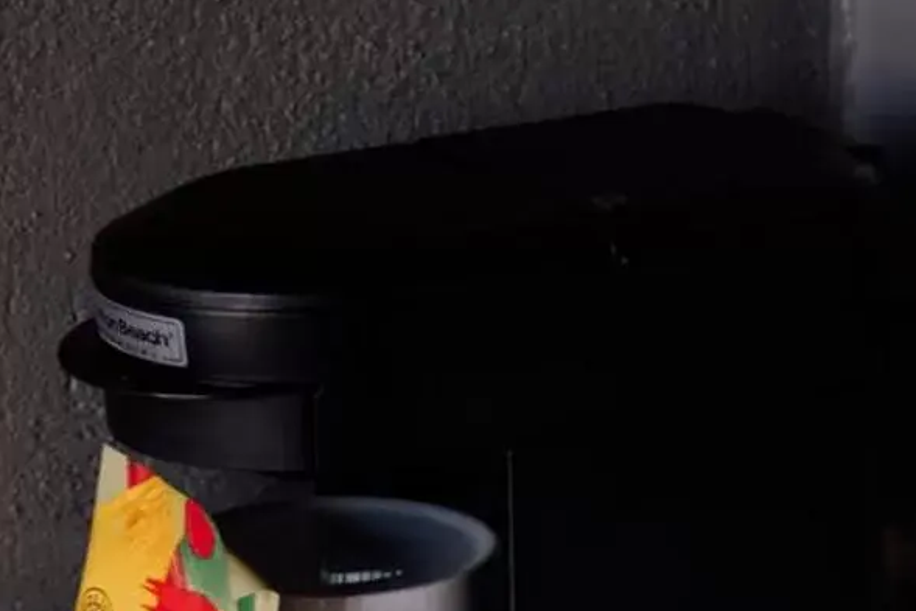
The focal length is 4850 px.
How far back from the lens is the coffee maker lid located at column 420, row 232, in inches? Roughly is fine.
46 inches
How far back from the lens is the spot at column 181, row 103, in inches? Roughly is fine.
50 inches
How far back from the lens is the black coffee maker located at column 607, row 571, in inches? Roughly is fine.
47 inches
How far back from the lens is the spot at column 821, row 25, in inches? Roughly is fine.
53 inches
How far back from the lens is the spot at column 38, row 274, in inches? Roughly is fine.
50 inches
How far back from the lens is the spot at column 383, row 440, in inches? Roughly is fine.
45 inches
